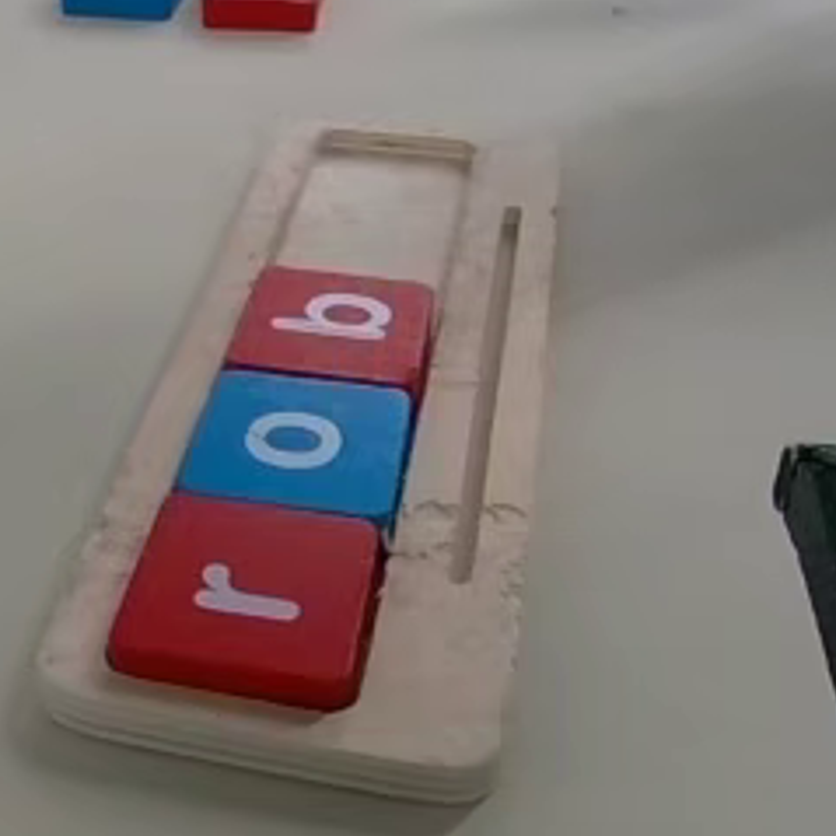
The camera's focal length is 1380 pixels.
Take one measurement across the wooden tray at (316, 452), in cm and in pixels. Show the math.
Real span: about 6.4 cm
Edges: (136, 431), (532, 478)
Span in the image = sqrt((532 - 136)^2 + (478 - 431)^2) = 399 px
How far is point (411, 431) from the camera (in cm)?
22.4
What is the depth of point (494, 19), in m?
0.380
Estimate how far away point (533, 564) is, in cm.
21.7
